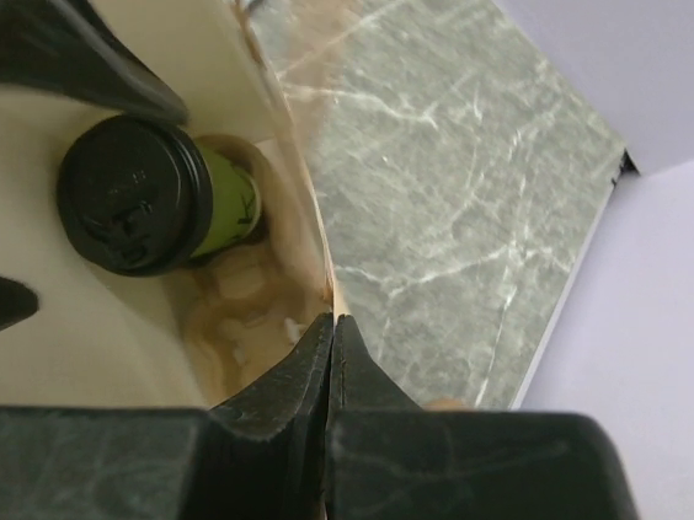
please estimate depth for the paper bag at x=97, y=330
I need it in millimeters. No need to be exact. 289 mm, roughly.
The takeout coffee at x=153, y=200 and the paper bag at x=97, y=330: distance? I need it in millimeters. No need to be exact. It comes to 90 mm.
Report the depth value at the takeout coffee at x=153, y=200. I need it in millimeters. No need to be exact. Around 262 mm.
Estimate how far from the lens pixel x=455, y=200 is. I need it in millimeters. No need to be exact. Estimated at 529 mm.
